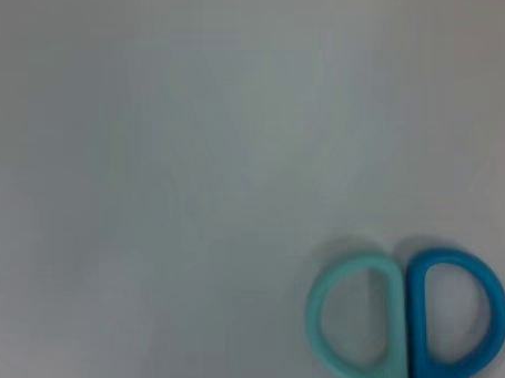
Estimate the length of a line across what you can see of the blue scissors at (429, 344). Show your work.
Real size: about 5.1 cm
Opposite edges: (311, 344), (502, 344)
Apparent size = 502 - 311 = 191 px
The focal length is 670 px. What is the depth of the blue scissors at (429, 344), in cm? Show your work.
Depth = focal length * real size / apparent size = 670 * 5.1 / 191 = 17.9 cm
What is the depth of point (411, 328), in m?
0.179
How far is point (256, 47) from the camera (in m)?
0.186
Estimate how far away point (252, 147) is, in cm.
18.6
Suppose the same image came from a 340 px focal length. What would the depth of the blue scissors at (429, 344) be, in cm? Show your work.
Depth = focal length * real size / apparent size = 340 * 5.1 / 191 = 9.1 cm
